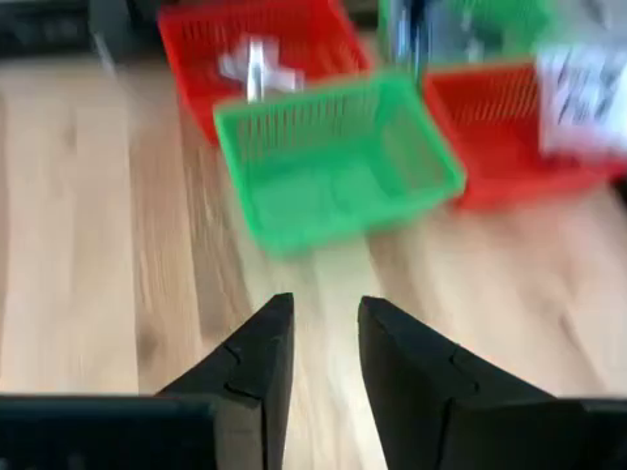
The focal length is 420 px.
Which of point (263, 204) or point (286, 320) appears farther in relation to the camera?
point (263, 204)

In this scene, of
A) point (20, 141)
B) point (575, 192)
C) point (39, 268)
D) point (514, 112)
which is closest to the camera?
point (39, 268)

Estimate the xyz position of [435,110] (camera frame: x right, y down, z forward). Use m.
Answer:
(0.092, -0.094, 0.327)

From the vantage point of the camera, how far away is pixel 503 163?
379mm

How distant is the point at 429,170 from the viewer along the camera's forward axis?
0.323 meters

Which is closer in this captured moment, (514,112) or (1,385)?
(1,385)

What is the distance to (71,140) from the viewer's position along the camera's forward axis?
0.346 metres

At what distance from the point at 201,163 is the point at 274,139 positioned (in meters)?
0.065

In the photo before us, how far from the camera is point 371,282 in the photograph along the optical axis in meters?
0.317

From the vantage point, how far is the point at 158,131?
36.1cm

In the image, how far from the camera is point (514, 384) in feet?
0.209

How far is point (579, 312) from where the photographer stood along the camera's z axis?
12.80 inches

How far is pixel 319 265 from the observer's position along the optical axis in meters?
0.319

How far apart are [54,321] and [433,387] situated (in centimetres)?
29.1

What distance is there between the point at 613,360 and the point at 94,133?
43.8 cm

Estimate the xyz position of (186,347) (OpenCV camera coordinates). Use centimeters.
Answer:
(-8.6, 7.6, 28.0)

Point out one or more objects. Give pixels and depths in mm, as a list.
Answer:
- white packet (593, 85): 322 mm

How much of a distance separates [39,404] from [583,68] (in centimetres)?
39.5
